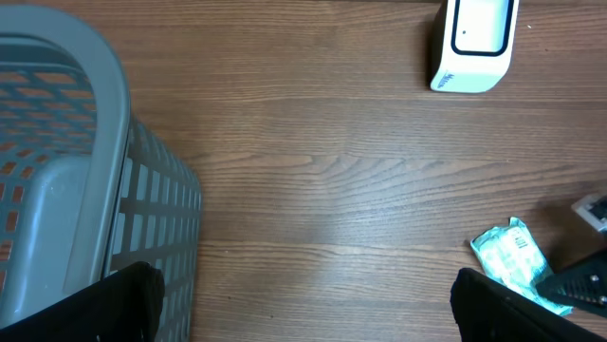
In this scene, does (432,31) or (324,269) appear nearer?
(324,269)

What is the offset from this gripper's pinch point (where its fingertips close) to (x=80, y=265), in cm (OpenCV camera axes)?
(-10.7, 1.1, 5.1)

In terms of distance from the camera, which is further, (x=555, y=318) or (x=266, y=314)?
(x=266, y=314)

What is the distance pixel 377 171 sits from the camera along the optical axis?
434mm

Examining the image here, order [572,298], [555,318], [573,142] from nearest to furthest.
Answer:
[555,318]
[572,298]
[573,142]

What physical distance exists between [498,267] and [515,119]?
0.705 feet

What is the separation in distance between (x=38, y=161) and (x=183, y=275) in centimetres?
25.8

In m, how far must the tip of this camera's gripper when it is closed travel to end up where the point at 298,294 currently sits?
0.337

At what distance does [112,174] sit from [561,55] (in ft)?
1.976

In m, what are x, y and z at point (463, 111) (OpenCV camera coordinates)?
(0.232, -0.089, 0.449)

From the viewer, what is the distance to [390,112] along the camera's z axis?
450 millimetres

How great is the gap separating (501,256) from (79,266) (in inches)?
17.35

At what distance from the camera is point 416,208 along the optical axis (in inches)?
16.71

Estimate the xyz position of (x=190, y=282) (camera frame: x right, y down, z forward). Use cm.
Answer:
(-14.1, 13.5, 37.7)

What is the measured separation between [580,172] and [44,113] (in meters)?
0.649

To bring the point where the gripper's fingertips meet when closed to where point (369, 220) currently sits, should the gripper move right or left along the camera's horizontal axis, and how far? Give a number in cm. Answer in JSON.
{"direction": "right", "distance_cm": 8.9}

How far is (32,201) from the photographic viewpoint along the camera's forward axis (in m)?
0.411

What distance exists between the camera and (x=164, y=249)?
0.885 feet

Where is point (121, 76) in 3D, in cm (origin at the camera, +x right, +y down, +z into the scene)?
(-9.7, -5.1, 16.1)

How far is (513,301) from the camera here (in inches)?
2.80

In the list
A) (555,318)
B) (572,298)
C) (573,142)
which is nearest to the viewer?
(555,318)

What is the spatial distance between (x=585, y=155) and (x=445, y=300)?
29.1 centimetres

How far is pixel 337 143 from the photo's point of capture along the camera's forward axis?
0.443 m

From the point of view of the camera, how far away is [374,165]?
436 mm

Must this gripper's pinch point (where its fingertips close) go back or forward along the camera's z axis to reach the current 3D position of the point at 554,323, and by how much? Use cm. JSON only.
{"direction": "back", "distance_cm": 3.3}

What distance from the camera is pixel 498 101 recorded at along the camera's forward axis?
451 millimetres

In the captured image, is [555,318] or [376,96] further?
[376,96]
